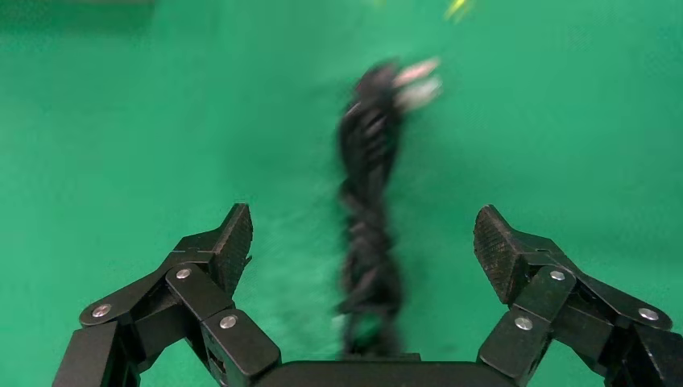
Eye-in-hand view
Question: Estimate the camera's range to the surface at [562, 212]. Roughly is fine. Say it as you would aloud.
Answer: twenty-one centimetres

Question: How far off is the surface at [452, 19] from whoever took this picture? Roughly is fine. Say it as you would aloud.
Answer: twenty centimetres

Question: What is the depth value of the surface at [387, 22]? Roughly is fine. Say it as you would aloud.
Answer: twenty centimetres

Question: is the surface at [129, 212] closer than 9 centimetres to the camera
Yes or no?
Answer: no

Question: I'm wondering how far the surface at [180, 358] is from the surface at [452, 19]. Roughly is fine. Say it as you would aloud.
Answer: twenty-seven centimetres

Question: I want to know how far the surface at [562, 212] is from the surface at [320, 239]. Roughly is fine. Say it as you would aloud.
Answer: fourteen centimetres

